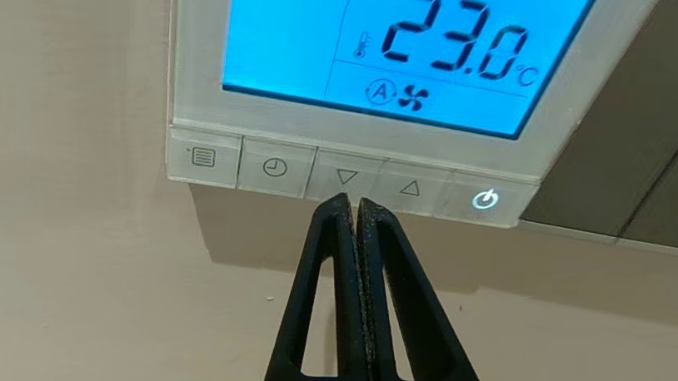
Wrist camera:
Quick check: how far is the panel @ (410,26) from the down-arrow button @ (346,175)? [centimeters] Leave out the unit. 3.6
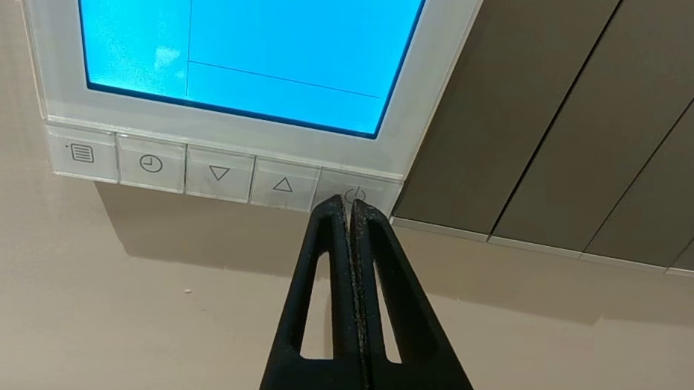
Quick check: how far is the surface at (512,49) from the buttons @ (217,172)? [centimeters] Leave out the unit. 7.0
